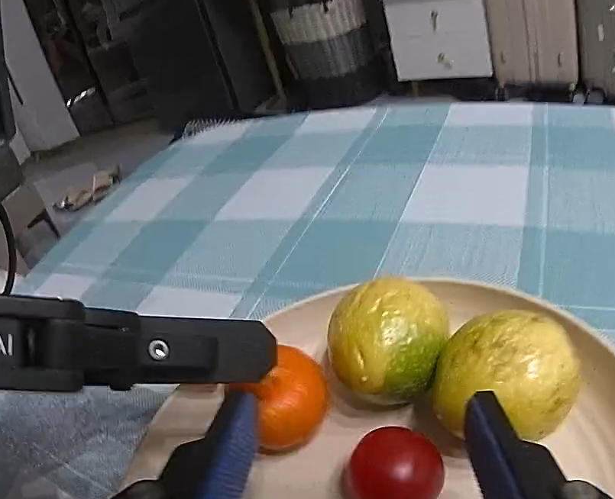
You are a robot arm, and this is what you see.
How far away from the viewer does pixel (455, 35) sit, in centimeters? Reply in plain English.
Pixel (455, 35) is at a depth of 141.0 centimeters.
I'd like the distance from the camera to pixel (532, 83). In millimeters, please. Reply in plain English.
Pixel (532, 83) is at a depth of 1377 millimeters.
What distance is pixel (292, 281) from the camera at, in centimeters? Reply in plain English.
Pixel (292, 281) is at a depth of 27.0 centimeters.
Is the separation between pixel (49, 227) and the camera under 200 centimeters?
yep
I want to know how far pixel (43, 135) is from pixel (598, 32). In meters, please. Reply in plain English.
Straight-line distance, pixel (43, 135) to pixel (598, 32): 3.207 meters.
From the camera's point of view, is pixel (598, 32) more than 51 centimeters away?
yep
